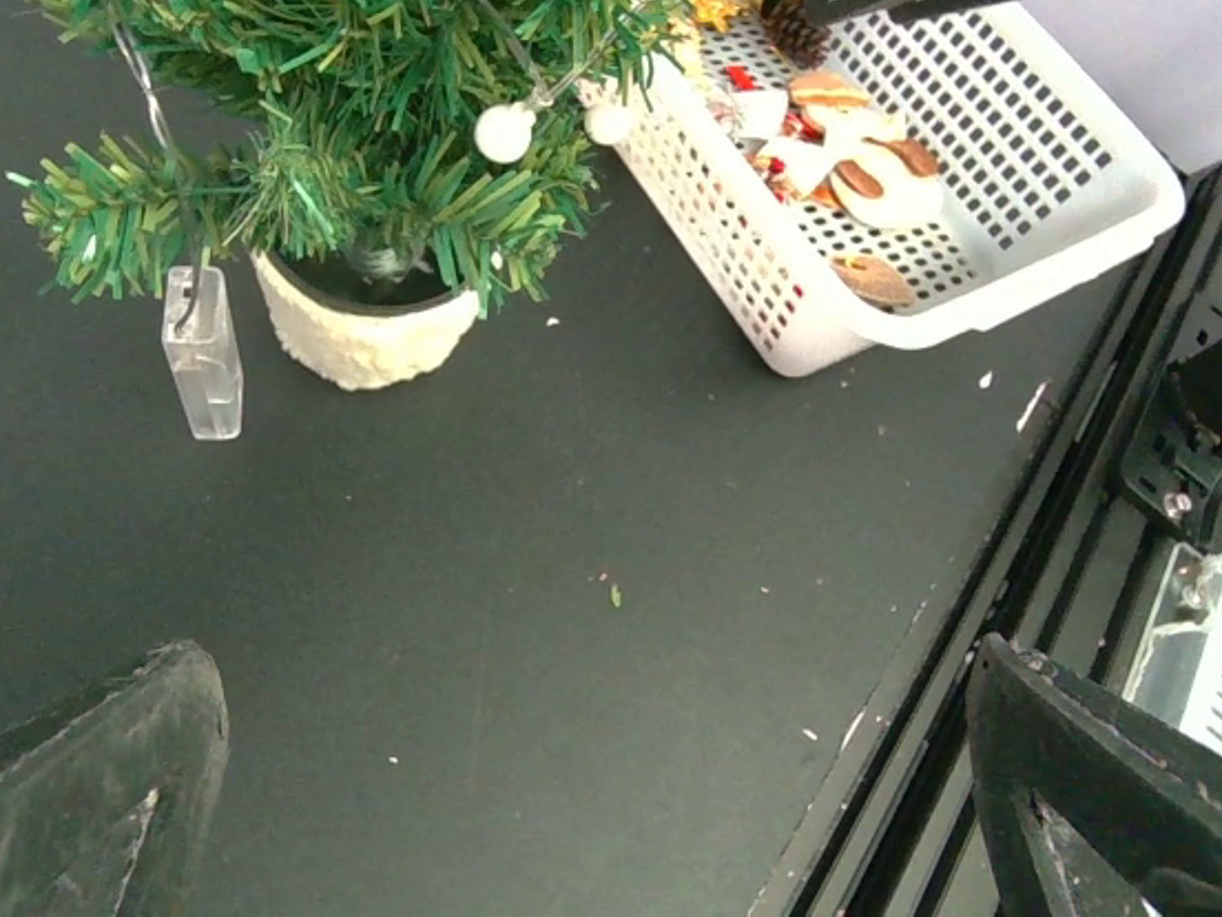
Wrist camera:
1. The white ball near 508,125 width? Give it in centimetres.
roughly 1.6 cm
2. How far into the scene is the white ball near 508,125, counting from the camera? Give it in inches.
About 9.2 in.
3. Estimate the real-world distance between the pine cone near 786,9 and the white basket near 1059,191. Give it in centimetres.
Close to 21.3 cm.
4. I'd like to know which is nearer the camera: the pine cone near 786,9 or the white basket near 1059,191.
The closer one is the white basket.
